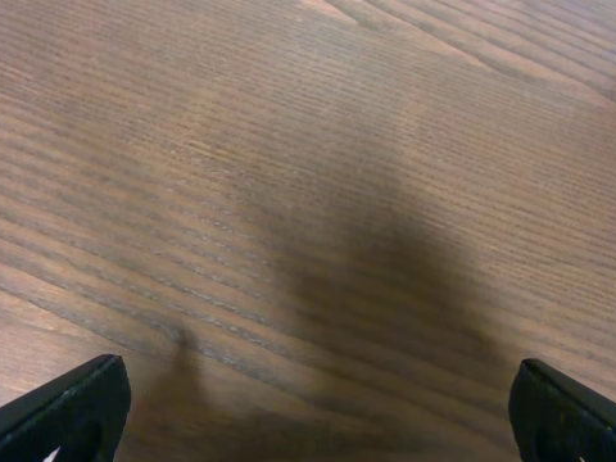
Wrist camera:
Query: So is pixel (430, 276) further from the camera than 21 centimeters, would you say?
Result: No.
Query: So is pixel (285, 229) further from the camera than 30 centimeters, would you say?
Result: No.
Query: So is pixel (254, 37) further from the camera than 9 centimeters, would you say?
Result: Yes.
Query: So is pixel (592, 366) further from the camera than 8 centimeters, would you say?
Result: Yes.
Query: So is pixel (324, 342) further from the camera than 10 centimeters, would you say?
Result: Yes.
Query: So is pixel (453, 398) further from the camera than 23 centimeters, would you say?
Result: No.
